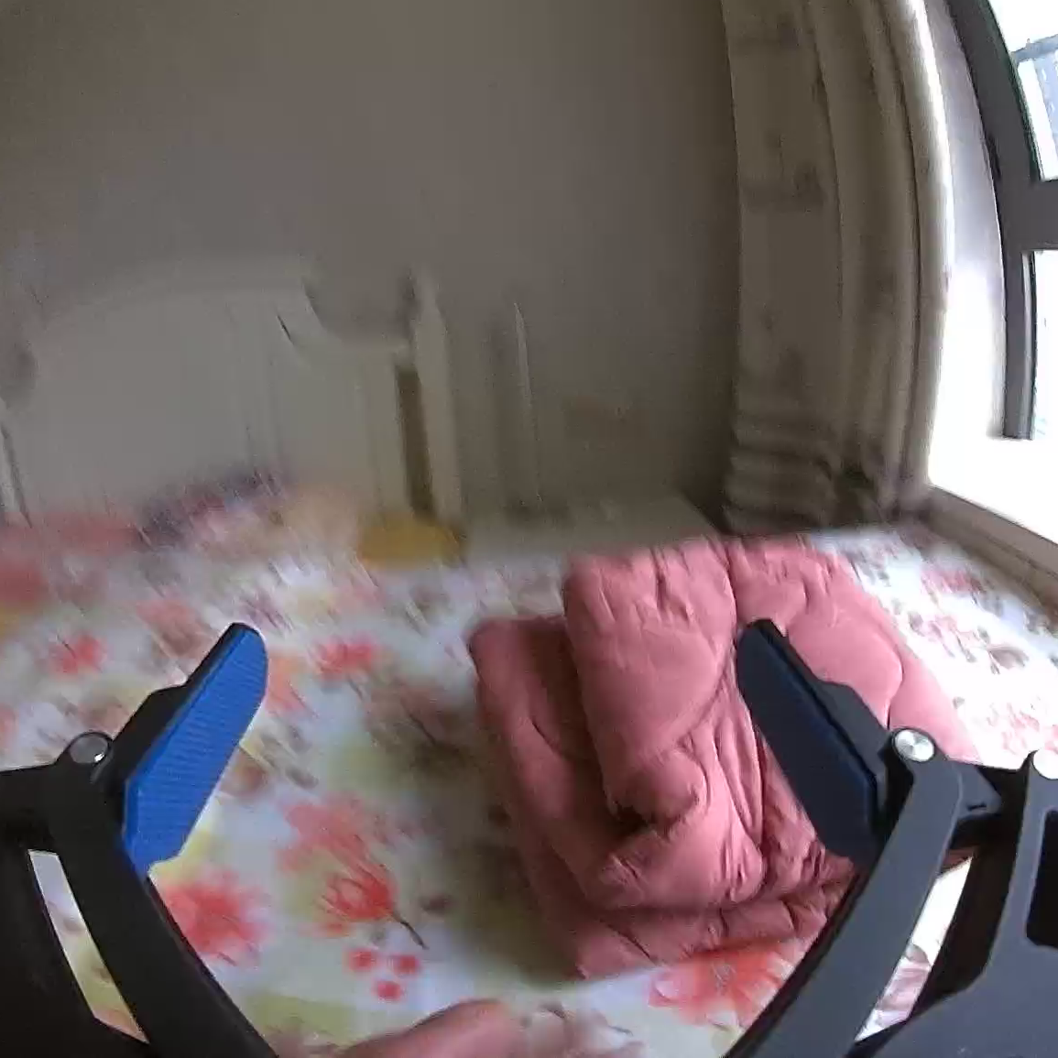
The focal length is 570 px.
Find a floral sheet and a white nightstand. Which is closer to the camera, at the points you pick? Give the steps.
Floral sheet: at (347, 882), depth ≈ 26.5 cm
White nightstand: at (602, 526), depth ≈ 122.5 cm
Depths: 26.5 < 122.5
Answer: floral sheet
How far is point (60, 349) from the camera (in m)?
1.20
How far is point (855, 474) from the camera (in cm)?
83.4
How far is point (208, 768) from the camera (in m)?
0.08
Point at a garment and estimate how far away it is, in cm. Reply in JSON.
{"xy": [668, 841], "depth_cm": 20.0}
